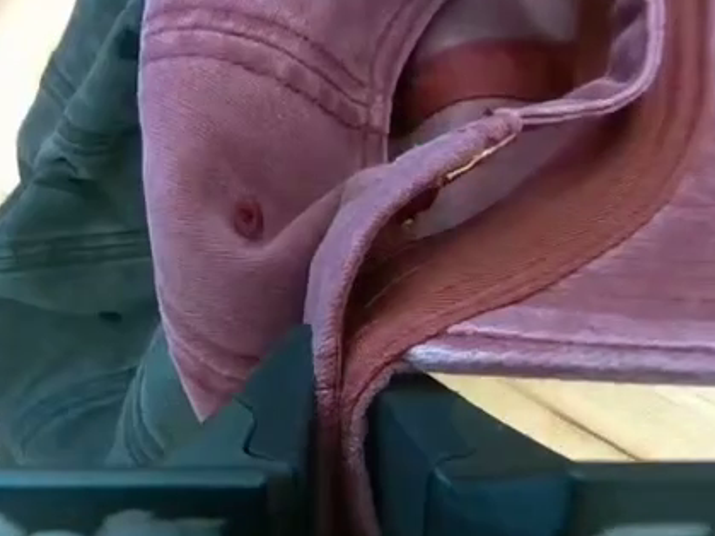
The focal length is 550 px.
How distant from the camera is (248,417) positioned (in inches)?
2.65

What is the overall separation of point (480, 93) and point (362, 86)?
0.103ft

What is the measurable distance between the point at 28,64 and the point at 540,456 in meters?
0.259

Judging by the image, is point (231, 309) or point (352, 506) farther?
point (231, 309)

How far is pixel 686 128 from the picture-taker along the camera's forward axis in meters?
0.126

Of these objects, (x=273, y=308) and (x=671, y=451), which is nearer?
(x=273, y=308)

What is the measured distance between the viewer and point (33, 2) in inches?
8.59

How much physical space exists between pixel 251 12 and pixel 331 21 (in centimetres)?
2.0

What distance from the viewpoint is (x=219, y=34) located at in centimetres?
12.0

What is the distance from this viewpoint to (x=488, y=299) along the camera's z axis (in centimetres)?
9.4

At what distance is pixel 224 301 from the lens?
121mm

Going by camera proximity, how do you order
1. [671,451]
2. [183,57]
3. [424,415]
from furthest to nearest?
[671,451] → [183,57] → [424,415]

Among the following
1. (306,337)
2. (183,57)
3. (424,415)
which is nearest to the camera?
(424,415)

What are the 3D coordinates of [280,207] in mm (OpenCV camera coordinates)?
(-18, -14, 131)

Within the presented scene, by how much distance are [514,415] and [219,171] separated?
0.432 feet

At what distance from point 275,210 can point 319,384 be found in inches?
2.28

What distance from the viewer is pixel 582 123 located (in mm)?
129

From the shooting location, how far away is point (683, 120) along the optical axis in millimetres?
127

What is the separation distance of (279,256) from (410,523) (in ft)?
0.221

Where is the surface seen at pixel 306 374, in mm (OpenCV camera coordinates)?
(-8, 16, 82)

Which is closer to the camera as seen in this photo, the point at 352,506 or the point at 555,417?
the point at 352,506

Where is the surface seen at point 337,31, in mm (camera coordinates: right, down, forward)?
(-5, -57, 134)

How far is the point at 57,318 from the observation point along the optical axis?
0.200 meters
